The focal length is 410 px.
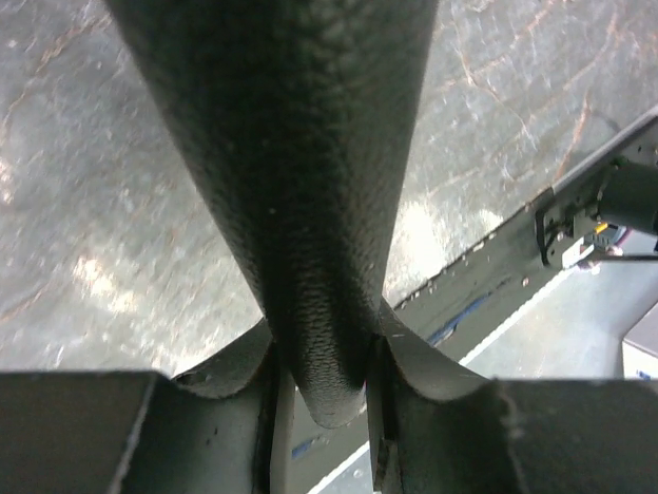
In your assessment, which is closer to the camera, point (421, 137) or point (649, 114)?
point (421, 137)

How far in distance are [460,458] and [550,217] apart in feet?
1.30

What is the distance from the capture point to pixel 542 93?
326 mm

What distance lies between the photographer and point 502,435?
0.108 feet

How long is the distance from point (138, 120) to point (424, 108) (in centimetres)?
17.5

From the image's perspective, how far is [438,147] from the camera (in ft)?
0.96

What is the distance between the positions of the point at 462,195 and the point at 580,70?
0.499 feet

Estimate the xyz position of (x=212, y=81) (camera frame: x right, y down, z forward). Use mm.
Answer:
(-10, -14, 35)

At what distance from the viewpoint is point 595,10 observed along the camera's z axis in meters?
0.32

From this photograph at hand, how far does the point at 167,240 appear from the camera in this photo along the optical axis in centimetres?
22.1

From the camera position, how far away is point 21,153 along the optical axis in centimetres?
17.6

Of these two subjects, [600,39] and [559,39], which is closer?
[559,39]

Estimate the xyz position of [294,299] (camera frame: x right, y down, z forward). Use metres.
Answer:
(-0.005, 0.008, 0.066)

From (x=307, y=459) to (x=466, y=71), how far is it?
1.063 ft

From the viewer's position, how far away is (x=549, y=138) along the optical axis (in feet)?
1.16

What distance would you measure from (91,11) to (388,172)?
180 mm

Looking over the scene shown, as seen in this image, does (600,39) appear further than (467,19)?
Yes

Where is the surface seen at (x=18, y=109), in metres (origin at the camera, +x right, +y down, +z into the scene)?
(-0.127, -0.056, 0.170)

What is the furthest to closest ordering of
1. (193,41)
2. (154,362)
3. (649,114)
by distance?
(649,114) → (154,362) → (193,41)

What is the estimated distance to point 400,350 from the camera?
9.0 cm

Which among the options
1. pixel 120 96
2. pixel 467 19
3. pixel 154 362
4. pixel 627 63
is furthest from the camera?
pixel 627 63

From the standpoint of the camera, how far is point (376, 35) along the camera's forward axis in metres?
0.04

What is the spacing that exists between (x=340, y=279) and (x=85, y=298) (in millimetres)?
194
